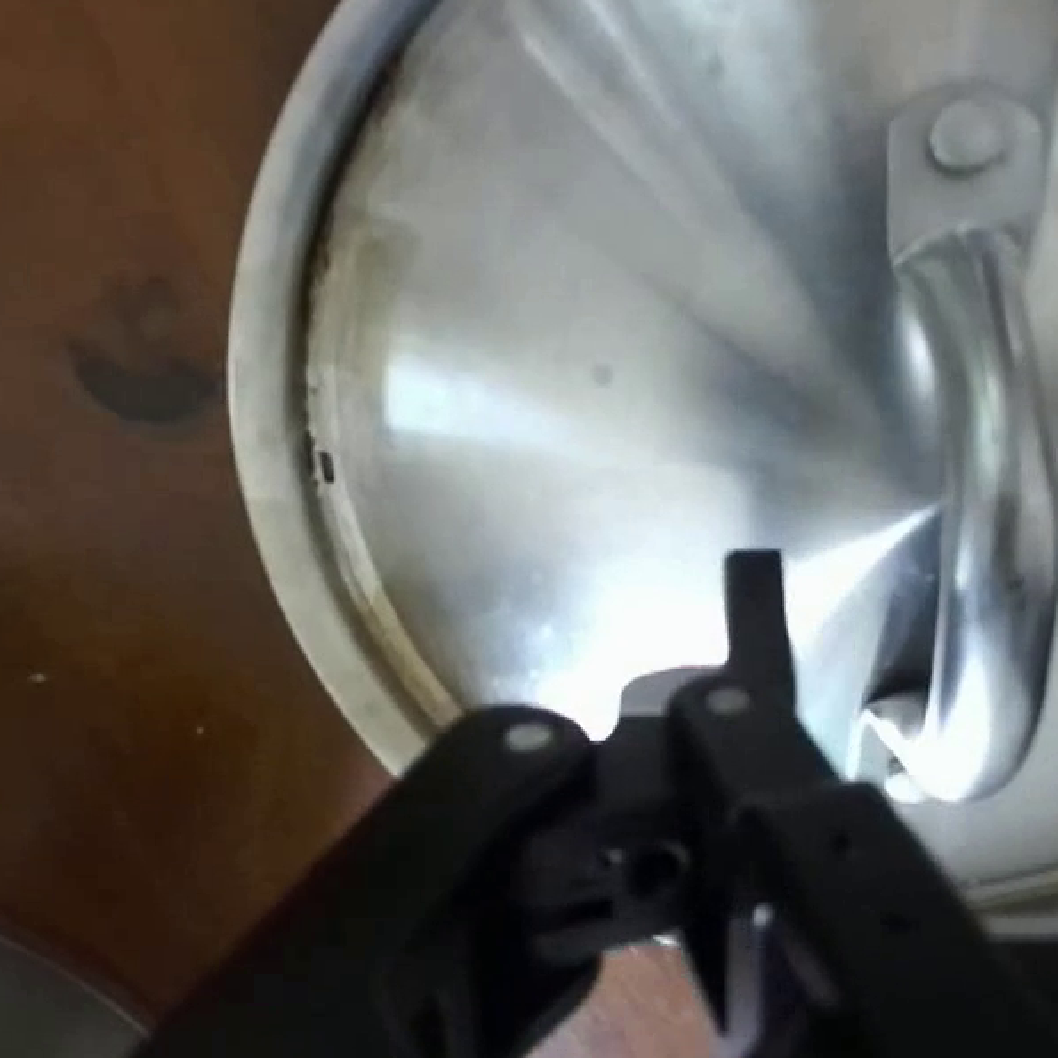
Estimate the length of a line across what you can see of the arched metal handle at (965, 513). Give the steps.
Real size: about 9.8 cm
Opposite edges: (951, 801), (987, 92)
Size in pixels = sqrt((987 - 951)^2 + (801 - 92)^2) = 710 px
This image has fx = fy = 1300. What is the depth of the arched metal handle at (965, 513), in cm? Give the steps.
Depth = focal length * real size / size in pixels = 1300 * 9.8 / 710 = 17.9 cm
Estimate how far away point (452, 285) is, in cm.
18.1
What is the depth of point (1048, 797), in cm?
21.9
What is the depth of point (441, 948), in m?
0.09
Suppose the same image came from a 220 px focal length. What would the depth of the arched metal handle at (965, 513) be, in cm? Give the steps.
Depth = focal length * real size / size in pixels = 220 * 9.8 / 710 = 3.0 cm
